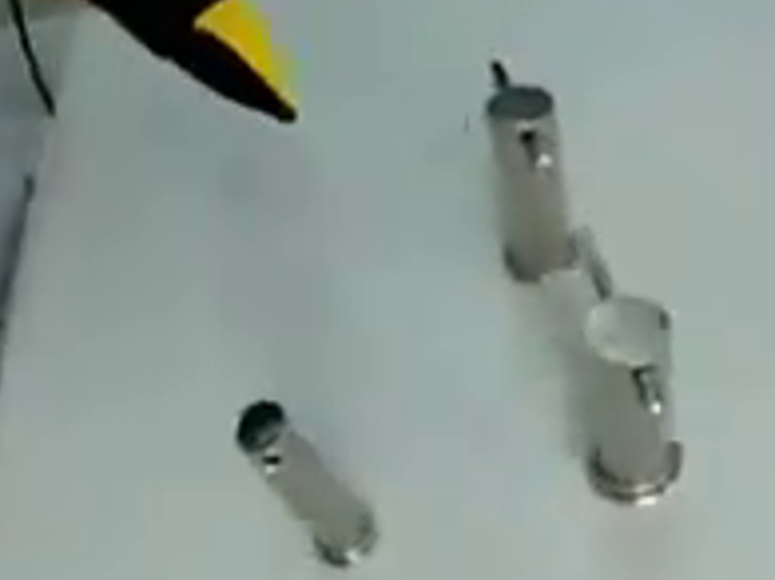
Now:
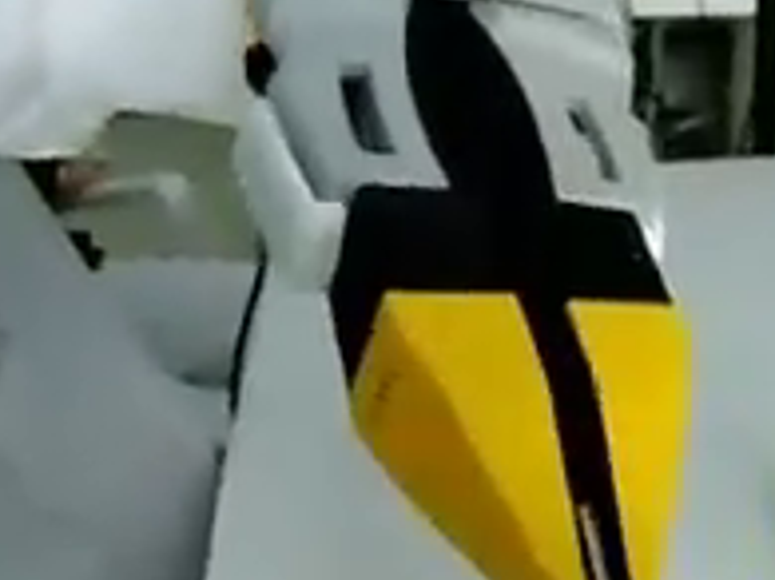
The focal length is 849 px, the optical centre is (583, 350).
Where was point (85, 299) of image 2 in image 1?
out of view
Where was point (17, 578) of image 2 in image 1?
out of view
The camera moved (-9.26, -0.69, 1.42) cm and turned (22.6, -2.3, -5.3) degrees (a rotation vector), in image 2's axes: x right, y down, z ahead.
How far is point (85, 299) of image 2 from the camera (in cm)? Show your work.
Same point in image 1: out of view, so can't triangulate
Depth by eye ~ 29.7 cm
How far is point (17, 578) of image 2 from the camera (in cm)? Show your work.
Same point in image 1: out of view, so can't triangulate
Depth by eye ~ 22.1 cm
